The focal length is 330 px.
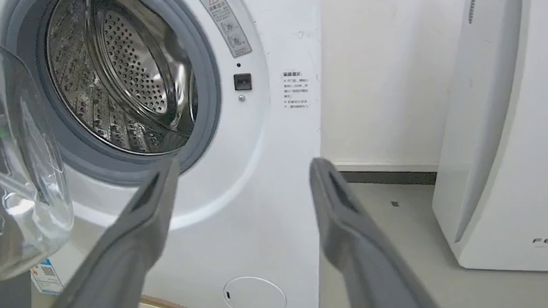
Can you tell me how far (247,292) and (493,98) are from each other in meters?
0.53

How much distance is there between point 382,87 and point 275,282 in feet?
1.91

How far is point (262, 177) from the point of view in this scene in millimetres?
466

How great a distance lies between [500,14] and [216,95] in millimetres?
446

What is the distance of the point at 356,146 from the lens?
98.8cm

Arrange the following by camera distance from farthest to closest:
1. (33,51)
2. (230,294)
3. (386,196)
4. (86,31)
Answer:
(386,196), (86,31), (230,294), (33,51)

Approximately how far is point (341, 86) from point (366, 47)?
0.371 feet

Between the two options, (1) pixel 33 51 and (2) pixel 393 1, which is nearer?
(1) pixel 33 51

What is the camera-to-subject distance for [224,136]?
460mm

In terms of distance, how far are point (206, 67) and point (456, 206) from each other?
23.88 inches

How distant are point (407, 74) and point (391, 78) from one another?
0.04m

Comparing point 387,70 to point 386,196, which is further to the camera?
point 386,196

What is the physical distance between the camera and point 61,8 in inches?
20.14

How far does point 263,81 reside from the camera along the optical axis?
412 millimetres

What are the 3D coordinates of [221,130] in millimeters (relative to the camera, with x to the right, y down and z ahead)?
(-74, -34, 457)

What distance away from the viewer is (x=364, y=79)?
2.925 feet

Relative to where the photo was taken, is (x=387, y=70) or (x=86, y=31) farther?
(x=387, y=70)

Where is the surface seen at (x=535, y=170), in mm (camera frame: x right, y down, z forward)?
(431, 27, 586)

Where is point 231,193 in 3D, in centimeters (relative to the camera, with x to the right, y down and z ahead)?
(-6.4, 5.9, 49.4)

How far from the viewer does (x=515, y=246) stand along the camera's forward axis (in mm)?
683

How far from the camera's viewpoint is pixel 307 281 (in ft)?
1.83

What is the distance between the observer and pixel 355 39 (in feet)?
2.77

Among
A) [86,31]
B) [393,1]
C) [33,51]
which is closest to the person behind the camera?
[33,51]
